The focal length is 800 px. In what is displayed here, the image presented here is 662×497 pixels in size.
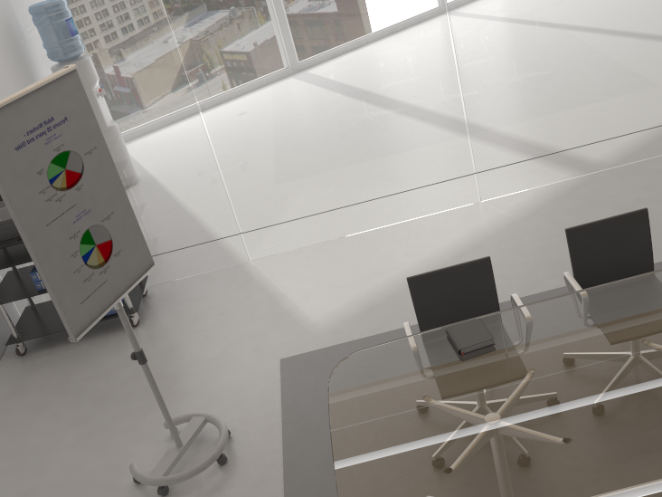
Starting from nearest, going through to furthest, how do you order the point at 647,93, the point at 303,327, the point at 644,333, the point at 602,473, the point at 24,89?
the point at 602,473
the point at 644,333
the point at 24,89
the point at 303,327
the point at 647,93

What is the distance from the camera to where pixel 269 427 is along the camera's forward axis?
4436mm

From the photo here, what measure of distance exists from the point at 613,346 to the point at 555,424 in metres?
0.51

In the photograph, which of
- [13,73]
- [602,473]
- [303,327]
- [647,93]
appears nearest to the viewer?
[602,473]

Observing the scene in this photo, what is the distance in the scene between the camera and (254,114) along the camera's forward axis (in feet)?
19.3

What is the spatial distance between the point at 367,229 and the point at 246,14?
185 cm

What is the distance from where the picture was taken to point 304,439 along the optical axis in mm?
4261

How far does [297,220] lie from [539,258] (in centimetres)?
193

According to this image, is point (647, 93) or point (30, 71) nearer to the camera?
point (30, 71)

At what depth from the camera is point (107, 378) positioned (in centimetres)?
534

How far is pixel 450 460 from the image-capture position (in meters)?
2.81

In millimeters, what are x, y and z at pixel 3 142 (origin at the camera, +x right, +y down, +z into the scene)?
(-1327, -428, 3340)

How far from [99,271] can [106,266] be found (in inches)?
2.1

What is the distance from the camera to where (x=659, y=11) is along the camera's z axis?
5.76 meters

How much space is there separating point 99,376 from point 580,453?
11.9ft

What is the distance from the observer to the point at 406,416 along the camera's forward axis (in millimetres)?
3086

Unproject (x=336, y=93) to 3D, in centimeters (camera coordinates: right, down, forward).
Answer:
(5, -112, 586)

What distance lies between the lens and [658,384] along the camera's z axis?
2884 millimetres

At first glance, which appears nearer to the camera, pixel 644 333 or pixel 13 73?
pixel 644 333

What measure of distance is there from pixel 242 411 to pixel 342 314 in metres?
1.03

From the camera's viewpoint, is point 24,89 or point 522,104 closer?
point 24,89

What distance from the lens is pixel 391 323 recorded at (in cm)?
507

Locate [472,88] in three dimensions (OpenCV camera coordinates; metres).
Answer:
(1.04, -1.18, 5.91)
